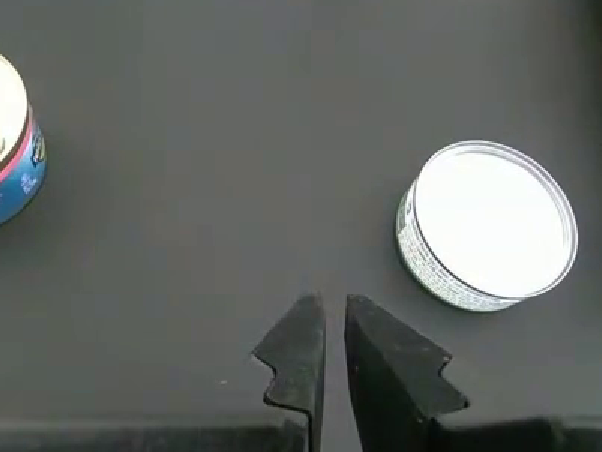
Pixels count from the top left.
I need to know whether the white-lidded tin seen at [490, 226] is too wide for fingers that open to 170 millimetres. Is it?
=> No.
Would the white-lidded tin seen at [490, 226] have to shift to the right or to the left to be centred horizontally in the shot?
=> Left.
